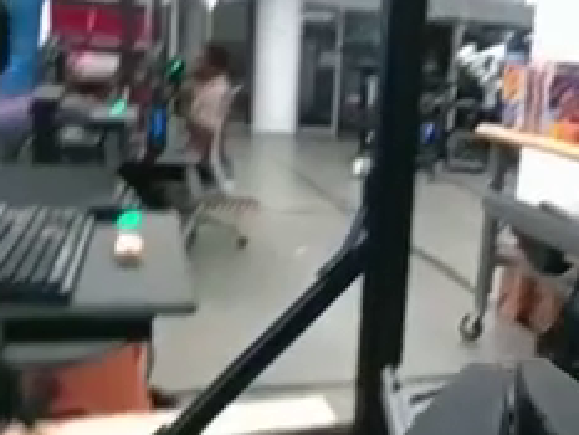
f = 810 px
is the point at (x=431, y=306) closer than 800 centimetres to the camera
True or false? -> True.
Report the depth value at the point at (x=259, y=428). Write numbers in words. -> Eighty-seven centimetres.
I'm trying to tell which is farther from the camera, the point at (x=490, y=282) or the point at (x=331, y=162). -> The point at (x=331, y=162).
Looking at this photo, is the point at (x=354, y=16) or the point at (x=242, y=411) farther from where the picture was taken? -> The point at (x=354, y=16).
What's the distance between the point at (x=490, y=282) and the point at (x=488, y=306)? Write numbers in words. -> Seventeen centimetres.
